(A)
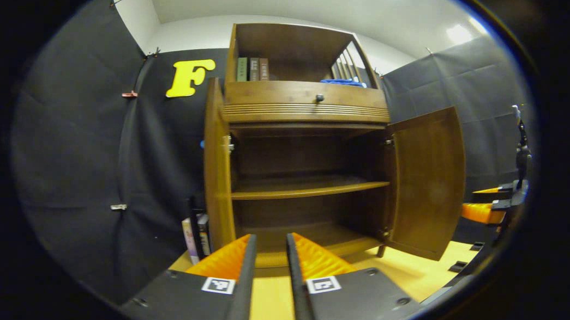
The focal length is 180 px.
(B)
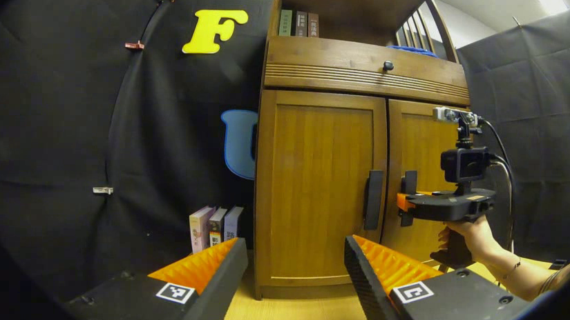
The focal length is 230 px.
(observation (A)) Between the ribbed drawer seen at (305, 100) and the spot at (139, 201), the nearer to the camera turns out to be the ribbed drawer seen at (305, 100).
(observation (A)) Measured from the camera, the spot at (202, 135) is 0.86 metres away.
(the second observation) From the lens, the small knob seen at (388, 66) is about 0.43 metres away.
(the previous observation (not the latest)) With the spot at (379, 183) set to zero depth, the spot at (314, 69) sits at 0.41 metres.
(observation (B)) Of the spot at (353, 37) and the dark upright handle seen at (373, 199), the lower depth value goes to the dark upright handle seen at (373, 199).
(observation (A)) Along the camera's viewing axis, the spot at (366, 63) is 0.59 metres out.
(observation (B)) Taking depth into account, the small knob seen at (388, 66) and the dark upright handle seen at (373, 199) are 0.34 metres apart.
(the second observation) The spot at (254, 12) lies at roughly 0.91 metres from the camera.
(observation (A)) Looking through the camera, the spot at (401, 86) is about 1.14 metres away.
